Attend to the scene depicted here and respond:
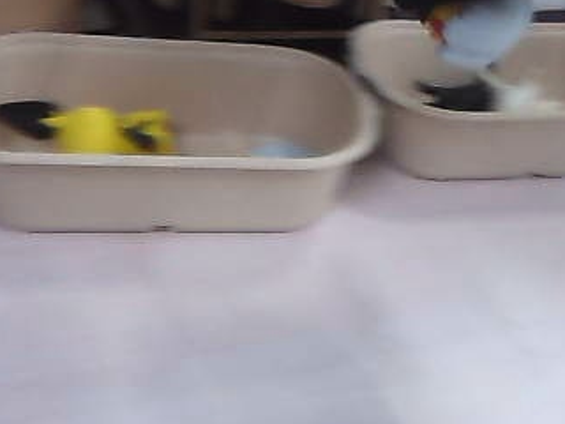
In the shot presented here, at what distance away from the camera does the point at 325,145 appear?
39.7cm

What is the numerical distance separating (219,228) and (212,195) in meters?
0.024

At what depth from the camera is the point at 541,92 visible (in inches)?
19.14

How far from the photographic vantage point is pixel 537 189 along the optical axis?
0.415 m

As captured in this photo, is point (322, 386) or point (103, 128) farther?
point (103, 128)

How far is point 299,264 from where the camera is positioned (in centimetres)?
34.8

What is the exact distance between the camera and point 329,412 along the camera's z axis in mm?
284

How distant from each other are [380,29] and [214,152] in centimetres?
12.1

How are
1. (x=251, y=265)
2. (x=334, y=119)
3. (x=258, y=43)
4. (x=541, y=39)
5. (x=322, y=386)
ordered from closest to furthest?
(x=322, y=386) < (x=251, y=265) < (x=334, y=119) < (x=258, y=43) < (x=541, y=39)

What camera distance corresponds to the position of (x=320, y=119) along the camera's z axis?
15.76 inches

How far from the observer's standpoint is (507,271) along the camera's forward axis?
35.8 centimetres

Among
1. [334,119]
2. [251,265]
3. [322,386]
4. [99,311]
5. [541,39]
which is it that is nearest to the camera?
[322,386]

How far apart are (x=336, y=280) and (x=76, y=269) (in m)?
0.107

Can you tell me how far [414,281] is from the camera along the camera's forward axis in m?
0.345

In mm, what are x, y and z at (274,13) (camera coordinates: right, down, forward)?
(-4, -106, 426)

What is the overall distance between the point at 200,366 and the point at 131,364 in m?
0.024

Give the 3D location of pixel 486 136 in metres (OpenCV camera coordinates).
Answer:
(0.100, -0.037, 0.386)

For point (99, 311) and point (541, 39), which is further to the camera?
point (541, 39)

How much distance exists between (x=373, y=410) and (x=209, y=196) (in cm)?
11.2

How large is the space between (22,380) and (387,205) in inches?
7.31

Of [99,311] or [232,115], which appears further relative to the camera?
[232,115]

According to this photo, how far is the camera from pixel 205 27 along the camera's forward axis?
0.420 metres

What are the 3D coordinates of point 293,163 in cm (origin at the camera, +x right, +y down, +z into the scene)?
(0.5, -2.0, 32.6)
